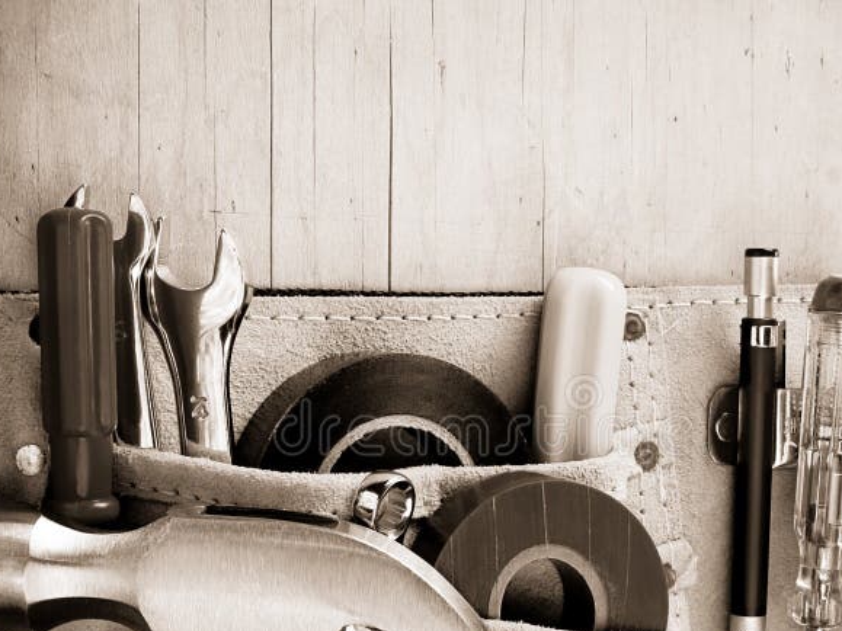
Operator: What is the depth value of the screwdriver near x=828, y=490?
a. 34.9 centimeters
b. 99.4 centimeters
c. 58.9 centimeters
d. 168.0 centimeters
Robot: a. 34.9 centimeters
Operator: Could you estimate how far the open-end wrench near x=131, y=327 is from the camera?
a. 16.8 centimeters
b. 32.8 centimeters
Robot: b. 32.8 centimeters
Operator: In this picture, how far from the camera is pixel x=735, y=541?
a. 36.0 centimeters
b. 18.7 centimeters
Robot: a. 36.0 centimeters
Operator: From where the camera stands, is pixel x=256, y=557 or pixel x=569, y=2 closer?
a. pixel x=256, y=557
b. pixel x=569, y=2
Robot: a. pixel x=256, y=557
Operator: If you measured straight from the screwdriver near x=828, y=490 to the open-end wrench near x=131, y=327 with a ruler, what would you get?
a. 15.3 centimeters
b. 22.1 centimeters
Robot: a. 15.3 centimeters
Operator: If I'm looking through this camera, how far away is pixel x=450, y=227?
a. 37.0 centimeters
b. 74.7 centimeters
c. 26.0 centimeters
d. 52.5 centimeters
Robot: a. 37.0 centimeters
